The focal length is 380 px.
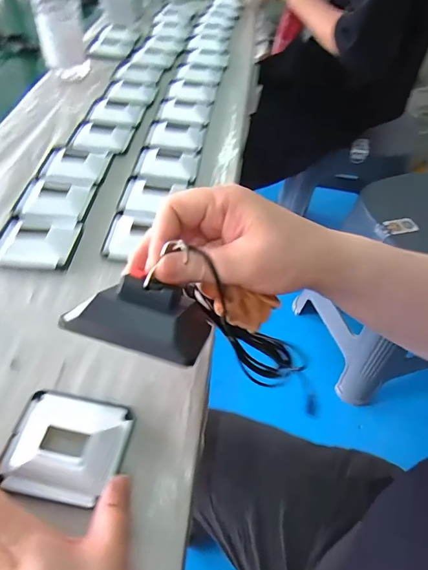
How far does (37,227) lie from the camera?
15.14 inches

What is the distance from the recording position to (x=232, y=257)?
213mm

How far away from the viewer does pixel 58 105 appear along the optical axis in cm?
57.9

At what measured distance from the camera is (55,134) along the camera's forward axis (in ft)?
1.745

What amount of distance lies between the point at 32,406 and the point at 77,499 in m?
0.076

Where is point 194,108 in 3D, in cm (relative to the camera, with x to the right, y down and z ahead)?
(-2.9, -26.2, 56.1)

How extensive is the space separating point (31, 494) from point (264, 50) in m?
2.081

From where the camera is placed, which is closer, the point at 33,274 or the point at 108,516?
the point at 108,516

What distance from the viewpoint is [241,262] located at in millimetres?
214

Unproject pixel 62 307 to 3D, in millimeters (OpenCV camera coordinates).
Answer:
(-138, 21, 345)

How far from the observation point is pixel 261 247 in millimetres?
214

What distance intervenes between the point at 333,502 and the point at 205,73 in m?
0.654

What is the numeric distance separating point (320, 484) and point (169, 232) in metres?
0.341

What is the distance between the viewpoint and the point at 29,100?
0.567 meters

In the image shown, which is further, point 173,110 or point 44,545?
point 173,110

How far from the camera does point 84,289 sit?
1.176 ft

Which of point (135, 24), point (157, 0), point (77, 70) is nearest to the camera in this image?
point (77, 70)

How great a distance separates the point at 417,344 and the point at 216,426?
0.271 m

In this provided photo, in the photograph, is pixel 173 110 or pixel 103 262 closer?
pixel 103 262

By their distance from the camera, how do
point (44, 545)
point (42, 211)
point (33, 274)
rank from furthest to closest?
point (42, 211) > point (33, 274) > point (44, 545)

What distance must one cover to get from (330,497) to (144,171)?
423 millimetres

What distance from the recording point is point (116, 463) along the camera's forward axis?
259 mm

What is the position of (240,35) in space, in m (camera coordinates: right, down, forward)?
(0.050, -0.478, 0.725)
